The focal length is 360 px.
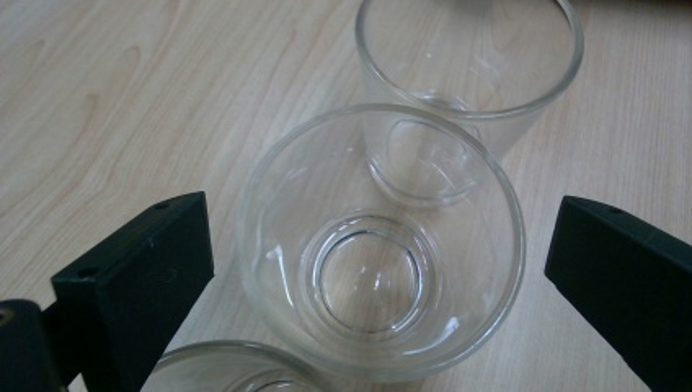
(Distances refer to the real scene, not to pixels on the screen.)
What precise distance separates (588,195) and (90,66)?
0.30 meters

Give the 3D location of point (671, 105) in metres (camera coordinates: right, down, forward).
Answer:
(0.184, -0.052, 0.199)

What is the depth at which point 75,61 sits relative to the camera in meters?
0.23

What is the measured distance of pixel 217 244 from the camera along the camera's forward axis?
0.18 meters

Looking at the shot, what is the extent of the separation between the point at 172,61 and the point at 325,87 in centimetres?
10.1

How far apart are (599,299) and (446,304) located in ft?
0.30

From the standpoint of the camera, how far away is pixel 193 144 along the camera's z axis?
0.20 meters

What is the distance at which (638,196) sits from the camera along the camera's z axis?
0.18m

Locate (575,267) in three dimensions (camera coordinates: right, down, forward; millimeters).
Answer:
(53, 16, 81)

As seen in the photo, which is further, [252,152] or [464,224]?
[252,152]

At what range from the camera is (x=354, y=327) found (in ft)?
0.52

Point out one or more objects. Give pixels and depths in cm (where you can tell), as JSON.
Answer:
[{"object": "small clear round drinking glass", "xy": [379, 245]}, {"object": "light wooden counter", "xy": [123, 105], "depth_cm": 21.2}]

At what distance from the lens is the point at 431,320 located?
159 millimetres

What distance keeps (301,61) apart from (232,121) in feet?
0.19

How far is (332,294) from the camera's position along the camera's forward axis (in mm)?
165

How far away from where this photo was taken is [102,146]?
0.660 ft

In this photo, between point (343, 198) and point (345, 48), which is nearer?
point (343, 198)

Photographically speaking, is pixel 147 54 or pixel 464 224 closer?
pixel 464 224
